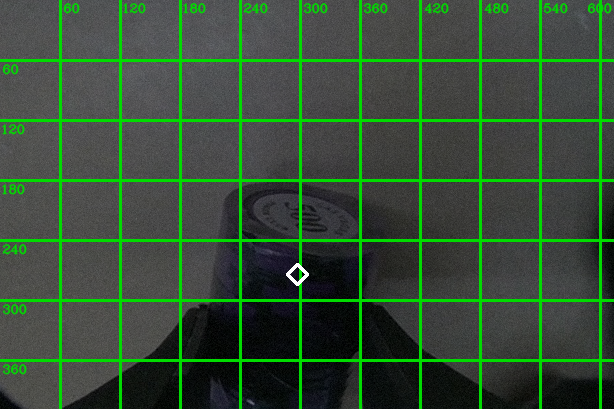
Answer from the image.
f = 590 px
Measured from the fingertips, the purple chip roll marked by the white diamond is 0.03 m away.
